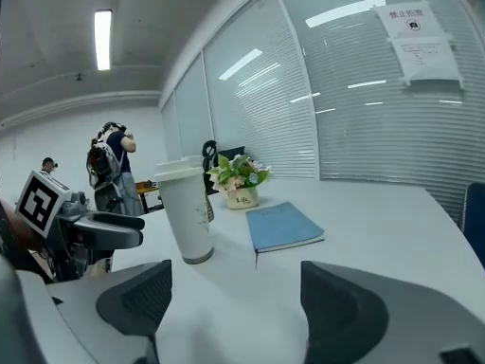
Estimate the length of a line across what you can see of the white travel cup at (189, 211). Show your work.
Physical size ≈ 6.9 cm
Opposite edges: (167, 214), (206, 209)
Size in the image = sqrt((206 - 167)^2 + (214 - 209)^2) = 39 px
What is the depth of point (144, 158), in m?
3.119
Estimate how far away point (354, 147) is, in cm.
62.9
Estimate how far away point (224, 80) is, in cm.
124.6
